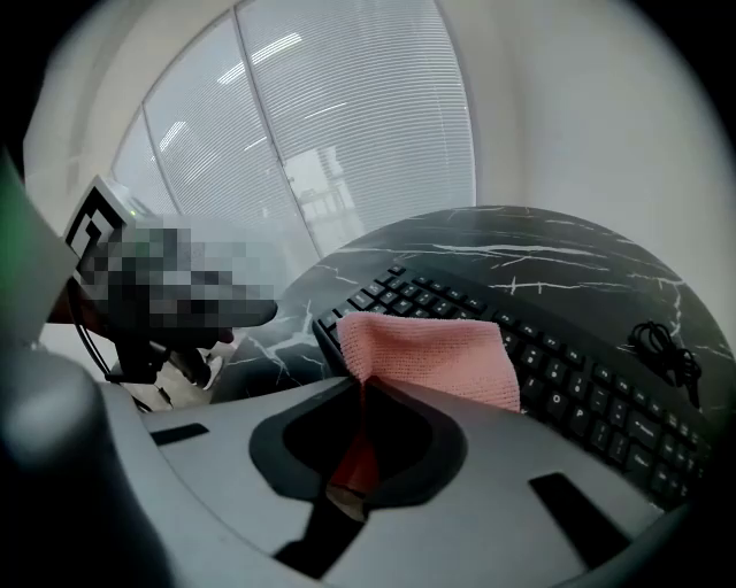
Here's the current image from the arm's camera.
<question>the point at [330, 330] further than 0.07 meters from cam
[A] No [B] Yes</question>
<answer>B</answer>
